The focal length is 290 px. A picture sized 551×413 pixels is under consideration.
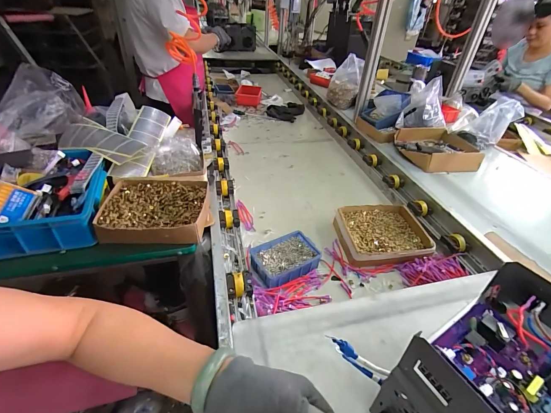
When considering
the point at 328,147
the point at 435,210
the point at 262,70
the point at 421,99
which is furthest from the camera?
the point at 262,70

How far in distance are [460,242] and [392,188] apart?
0.283 m

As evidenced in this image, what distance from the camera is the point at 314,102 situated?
1581 millimetres

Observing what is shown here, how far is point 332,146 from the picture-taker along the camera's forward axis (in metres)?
1.253

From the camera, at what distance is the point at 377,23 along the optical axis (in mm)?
1052

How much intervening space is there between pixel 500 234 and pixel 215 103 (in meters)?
1.332

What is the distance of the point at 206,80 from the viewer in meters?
1.776

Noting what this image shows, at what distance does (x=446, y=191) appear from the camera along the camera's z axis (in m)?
0.868

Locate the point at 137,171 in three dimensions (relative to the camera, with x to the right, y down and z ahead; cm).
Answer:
(-36.8, -9.7, 78.4)

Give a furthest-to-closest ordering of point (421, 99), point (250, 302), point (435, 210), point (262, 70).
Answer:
point (262, 70) > point (421, 99) > point (435, 210) > point (250, 302)

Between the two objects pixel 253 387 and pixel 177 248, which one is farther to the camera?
pixel 177 248

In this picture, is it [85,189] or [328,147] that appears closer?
[85,189]

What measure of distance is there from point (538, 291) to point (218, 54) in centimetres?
273.2

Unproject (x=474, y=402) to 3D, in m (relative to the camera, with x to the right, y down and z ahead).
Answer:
(0.178, 0.173, 0.260)

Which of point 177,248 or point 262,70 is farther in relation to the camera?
point 262,70

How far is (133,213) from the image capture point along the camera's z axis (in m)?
0.664

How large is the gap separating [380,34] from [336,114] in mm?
397

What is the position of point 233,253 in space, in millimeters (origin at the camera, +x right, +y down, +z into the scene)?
(-96, 109, 691)

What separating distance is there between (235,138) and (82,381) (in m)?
0.957

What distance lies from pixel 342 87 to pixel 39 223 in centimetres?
131.3

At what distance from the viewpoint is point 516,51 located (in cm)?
162.7

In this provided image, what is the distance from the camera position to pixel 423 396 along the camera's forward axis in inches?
12.05

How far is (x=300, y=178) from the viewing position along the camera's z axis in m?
1.089
